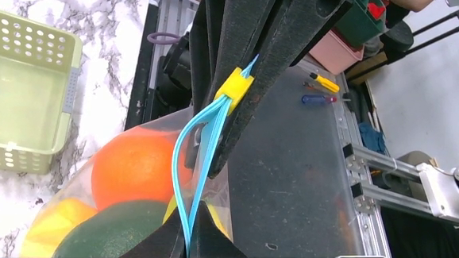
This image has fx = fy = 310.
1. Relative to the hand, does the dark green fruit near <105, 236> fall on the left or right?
left
